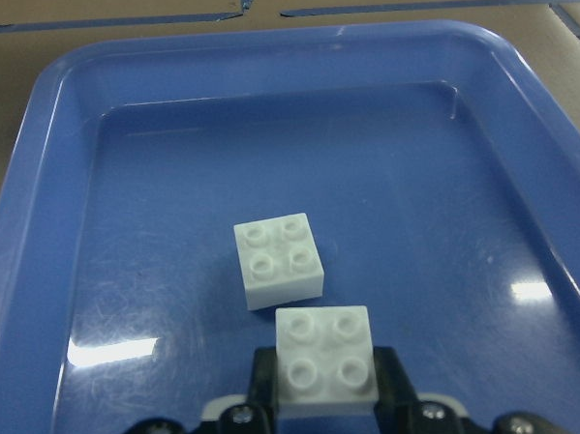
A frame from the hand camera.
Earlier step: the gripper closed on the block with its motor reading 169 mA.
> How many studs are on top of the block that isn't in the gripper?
Four studs
> I wonder if the loose block near (x=278, y=258) is further away from the camera than the held block near (x=325, y=358).
yes
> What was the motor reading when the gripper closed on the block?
The motor reading was 169 mA.
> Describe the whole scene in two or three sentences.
A shiny blue tray with raised, rounded edges fills most of the view, resting on a brownish surface. Dark gripper fingers at the bottom hold a pale studded block, and another one like it sits on the tray floor just beyond. Bright patches of light reflect off the tray.
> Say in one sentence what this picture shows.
A gripper holds a white toy block over a blue tray, with a similar block lying in the tray.
> Checking: how far is pixel (x=411, y=30) from the held block near (x=325, y=358)? No need to be exact.
roughly 8 inches
